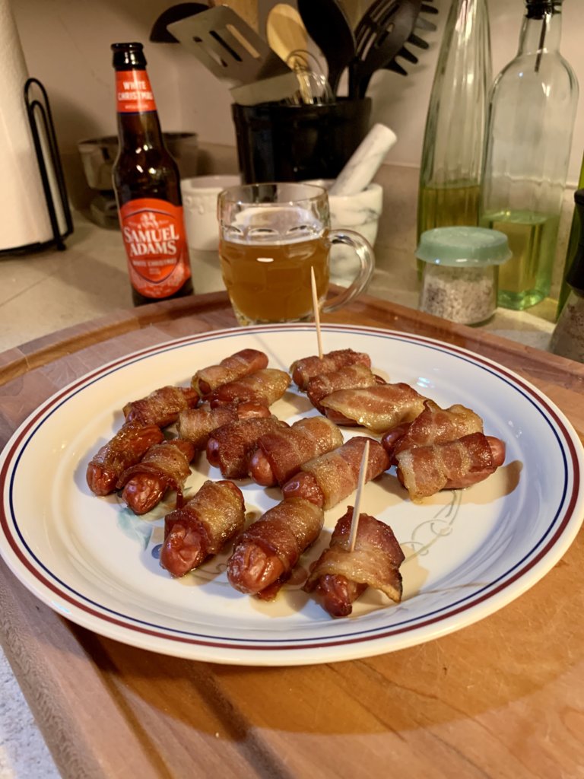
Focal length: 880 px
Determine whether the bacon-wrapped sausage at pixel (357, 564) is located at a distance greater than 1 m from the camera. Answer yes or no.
no
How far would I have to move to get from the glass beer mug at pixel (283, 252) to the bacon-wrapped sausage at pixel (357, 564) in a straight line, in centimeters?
26.0 cm
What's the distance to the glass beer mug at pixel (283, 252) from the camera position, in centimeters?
60.3 cm
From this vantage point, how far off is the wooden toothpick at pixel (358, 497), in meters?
0.421 m
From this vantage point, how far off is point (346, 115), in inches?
28.2 in
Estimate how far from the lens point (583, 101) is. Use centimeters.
65.1 cm
